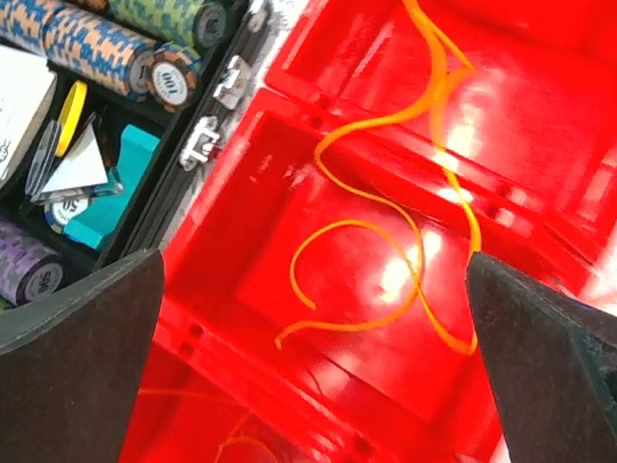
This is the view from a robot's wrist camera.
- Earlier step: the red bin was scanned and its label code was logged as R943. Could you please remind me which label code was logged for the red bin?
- R943
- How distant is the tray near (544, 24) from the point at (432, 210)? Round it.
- 0.12 m
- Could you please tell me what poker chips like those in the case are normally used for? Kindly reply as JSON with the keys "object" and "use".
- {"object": "poker chips", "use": "placing bets in card games"}
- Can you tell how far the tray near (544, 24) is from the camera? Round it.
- 0.27 m
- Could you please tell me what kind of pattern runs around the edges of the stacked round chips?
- Alternating coloured stripes
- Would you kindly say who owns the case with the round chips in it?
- I'm sorry, but the photo can't tell me who owns the case.
